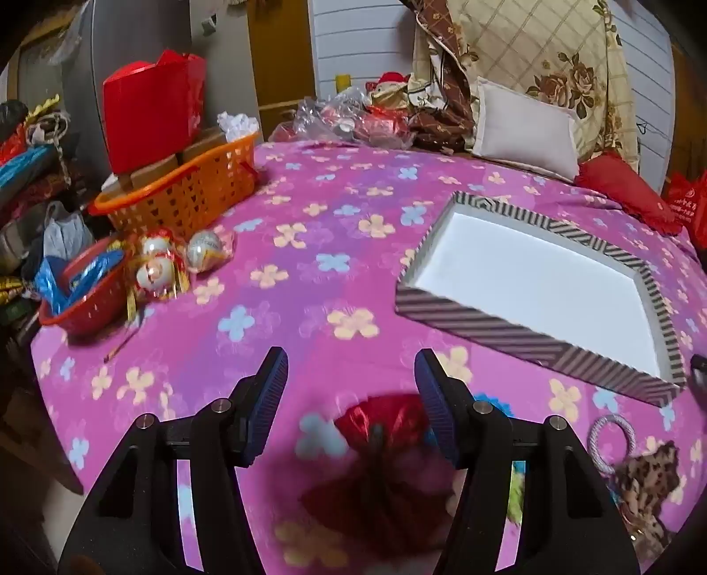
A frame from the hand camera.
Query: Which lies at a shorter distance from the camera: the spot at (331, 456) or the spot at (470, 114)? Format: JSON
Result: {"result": "spot at (331, 456)"}
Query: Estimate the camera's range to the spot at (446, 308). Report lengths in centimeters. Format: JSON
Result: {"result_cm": 20.0}
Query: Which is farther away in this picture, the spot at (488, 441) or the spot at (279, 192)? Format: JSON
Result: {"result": "spot at (279, 192)"}
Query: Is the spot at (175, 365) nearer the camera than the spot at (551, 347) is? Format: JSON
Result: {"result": false}
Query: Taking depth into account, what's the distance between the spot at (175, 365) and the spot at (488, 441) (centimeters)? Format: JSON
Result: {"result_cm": 24.8}
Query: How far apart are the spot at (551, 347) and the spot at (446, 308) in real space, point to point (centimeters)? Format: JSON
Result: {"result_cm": 9.2}
